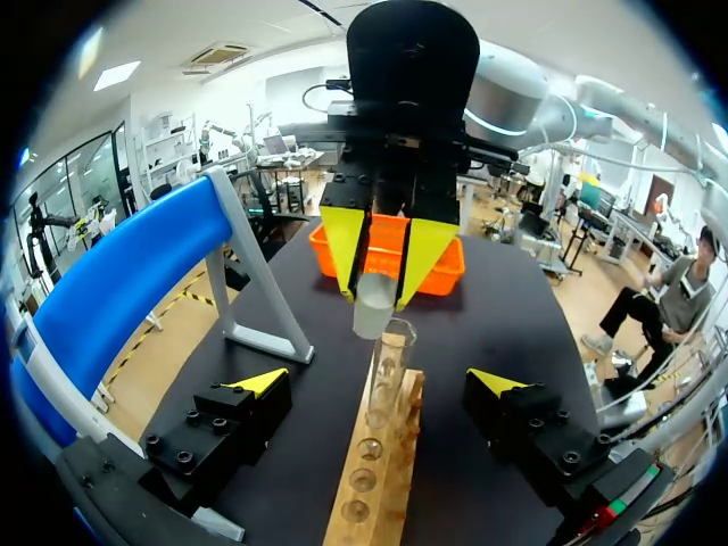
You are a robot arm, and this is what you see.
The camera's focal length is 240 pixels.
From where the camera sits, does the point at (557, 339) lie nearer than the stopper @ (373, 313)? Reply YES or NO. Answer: NO
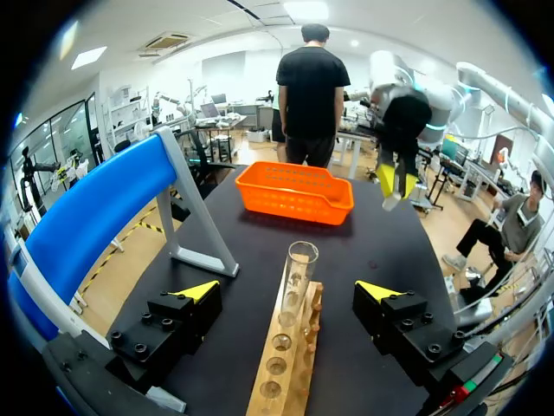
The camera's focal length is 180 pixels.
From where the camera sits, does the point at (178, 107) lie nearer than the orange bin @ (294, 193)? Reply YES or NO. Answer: NO
